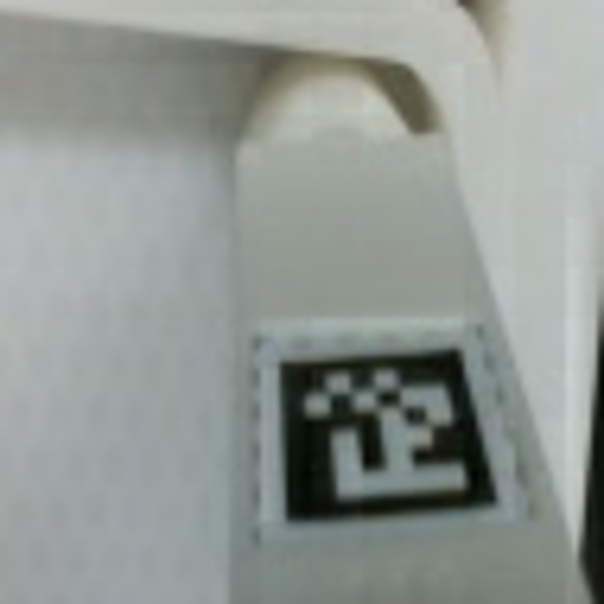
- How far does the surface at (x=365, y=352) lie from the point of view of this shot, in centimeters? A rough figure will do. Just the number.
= 12
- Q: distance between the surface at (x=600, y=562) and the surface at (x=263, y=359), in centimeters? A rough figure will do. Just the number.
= 12
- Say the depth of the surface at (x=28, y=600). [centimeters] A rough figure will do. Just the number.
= 20
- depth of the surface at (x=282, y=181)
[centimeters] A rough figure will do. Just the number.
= 15
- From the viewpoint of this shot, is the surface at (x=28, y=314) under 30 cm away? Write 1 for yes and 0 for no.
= 1
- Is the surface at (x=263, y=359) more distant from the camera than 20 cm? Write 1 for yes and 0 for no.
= 0
